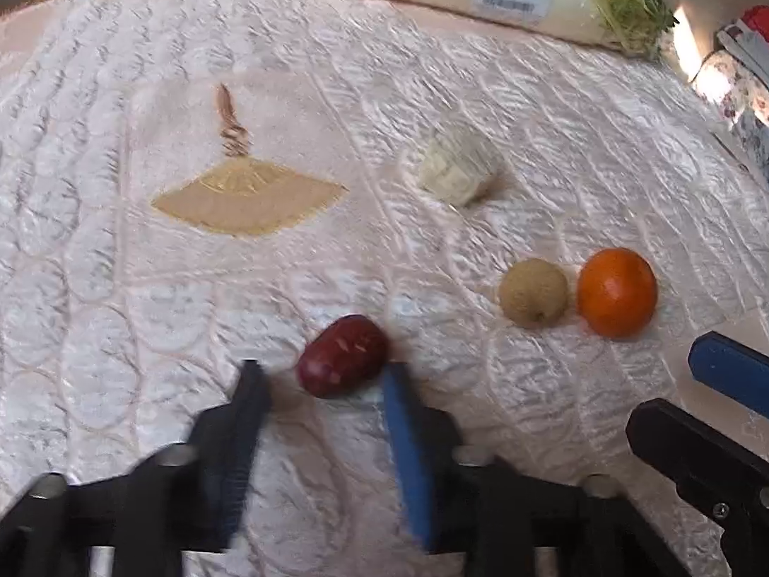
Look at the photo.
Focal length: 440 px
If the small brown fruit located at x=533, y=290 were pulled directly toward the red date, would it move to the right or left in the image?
left
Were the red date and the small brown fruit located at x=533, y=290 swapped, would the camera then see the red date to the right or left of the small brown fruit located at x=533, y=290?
right
